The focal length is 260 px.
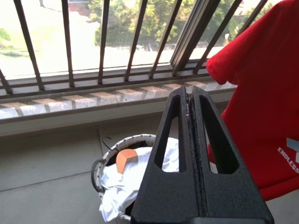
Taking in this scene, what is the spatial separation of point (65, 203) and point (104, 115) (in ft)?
1.490

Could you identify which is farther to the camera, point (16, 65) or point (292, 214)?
point (292, 214)

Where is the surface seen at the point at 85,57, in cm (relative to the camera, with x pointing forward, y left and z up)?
(107.1, 26.0, 22.5)

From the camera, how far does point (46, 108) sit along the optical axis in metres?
1.142

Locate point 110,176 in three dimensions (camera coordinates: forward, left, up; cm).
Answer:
(107.9, 15.7, -26.2)

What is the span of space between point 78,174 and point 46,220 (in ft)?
0.810

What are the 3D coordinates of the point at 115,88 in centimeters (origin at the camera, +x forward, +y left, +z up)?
(125.4, 16.3, 11.7)

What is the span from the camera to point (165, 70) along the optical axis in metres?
1.338

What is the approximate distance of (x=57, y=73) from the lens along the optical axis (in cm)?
112.5

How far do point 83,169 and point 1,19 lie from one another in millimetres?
786

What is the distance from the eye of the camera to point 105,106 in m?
1.197

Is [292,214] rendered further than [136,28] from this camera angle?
Yes

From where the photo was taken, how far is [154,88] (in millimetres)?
1298

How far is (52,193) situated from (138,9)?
36.50 inches

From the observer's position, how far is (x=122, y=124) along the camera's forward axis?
4.910ft

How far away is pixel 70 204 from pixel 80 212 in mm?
64

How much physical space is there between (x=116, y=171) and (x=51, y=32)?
0.587 metres

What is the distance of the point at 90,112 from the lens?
121.4 centimetres

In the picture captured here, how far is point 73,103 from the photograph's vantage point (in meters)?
1.171

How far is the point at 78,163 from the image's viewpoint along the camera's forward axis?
1350 millimetres
